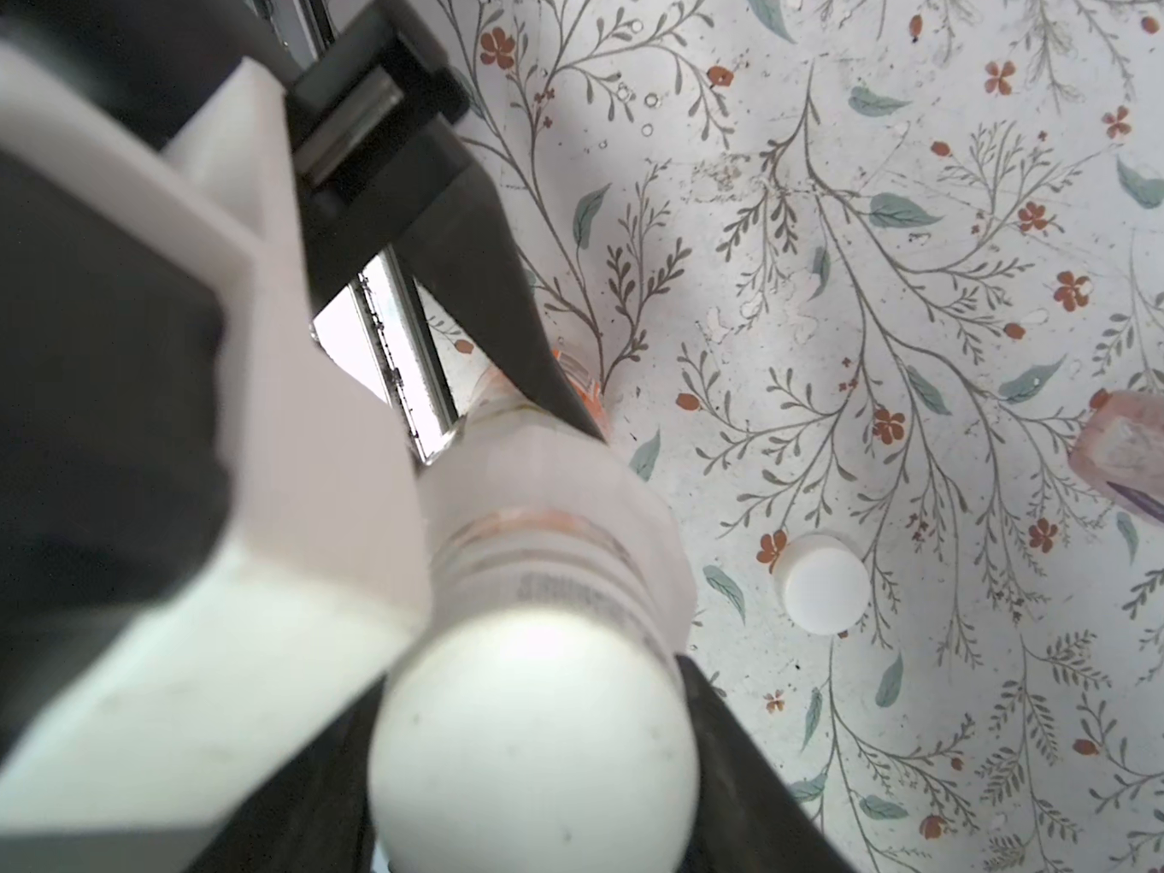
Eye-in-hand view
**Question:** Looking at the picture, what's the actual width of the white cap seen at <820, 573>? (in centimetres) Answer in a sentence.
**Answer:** From the image, the width of the white cap seen at <820, 573> is estimated at 4.5 cm.

